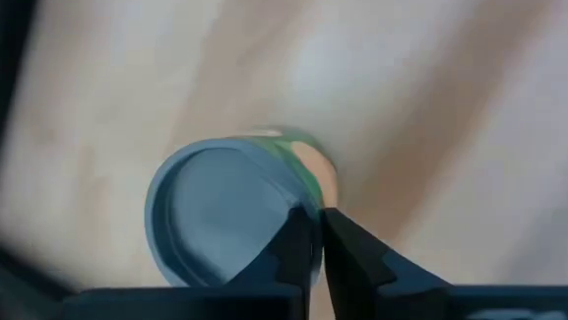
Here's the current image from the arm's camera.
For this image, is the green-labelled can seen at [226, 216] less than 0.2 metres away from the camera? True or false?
True
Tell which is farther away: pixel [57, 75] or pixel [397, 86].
Pixel [57, 75]
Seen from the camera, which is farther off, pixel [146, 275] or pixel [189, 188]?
Pixel [146, 275]
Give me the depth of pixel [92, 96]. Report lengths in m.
Around 0.178 metres
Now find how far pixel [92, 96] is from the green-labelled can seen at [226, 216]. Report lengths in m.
Around 0.119 metres
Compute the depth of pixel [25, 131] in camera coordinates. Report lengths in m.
Around 0.190 metres
